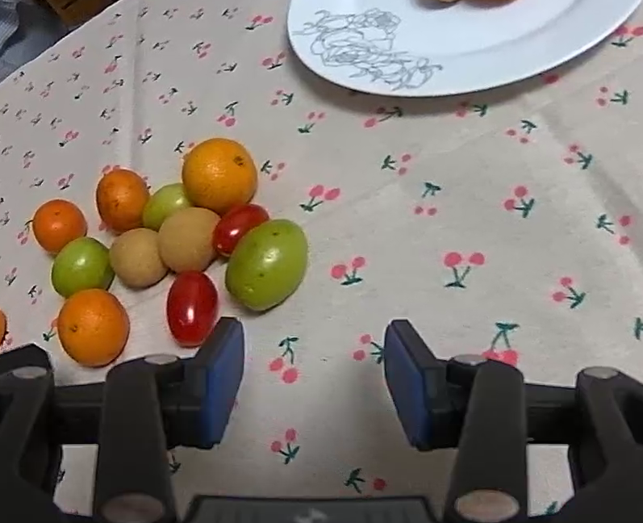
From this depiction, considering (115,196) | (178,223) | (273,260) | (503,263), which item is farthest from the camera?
(115,196)

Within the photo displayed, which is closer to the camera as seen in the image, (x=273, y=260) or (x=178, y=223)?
(x=273, y=260)

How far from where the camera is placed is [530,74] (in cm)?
22.2

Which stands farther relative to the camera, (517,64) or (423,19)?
(423,19)

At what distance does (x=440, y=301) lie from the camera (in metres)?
0.204

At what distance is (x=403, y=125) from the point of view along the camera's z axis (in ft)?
0.835

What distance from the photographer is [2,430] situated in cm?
7.0

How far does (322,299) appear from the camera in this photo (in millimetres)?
227

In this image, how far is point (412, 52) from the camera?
0.882 feet

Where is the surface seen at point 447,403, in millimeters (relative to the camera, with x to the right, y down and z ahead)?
(22, 25, 102)

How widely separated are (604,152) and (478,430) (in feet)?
0.532

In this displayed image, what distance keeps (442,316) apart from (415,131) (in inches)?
3.48

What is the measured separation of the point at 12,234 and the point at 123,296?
0.132 metres

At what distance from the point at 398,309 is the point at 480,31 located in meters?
0.140

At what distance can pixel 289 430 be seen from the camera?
203mm

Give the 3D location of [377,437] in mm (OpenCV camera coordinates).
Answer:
(18, 57, 188)

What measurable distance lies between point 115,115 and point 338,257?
21.2 centimetres

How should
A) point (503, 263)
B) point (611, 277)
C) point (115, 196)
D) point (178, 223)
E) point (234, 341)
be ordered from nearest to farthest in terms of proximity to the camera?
1. point (234, 341)
2. point (611, 277)
3. point (503, 263)
4. point (178, 223)
5. point (115, 196)

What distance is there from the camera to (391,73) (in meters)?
0.258

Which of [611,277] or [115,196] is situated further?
[115,196]

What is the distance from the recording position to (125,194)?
0.278 meters

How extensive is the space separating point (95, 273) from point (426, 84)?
0.173 meters

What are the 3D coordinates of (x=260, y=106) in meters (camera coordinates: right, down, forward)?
(-0.032, -0.080, 0.306)
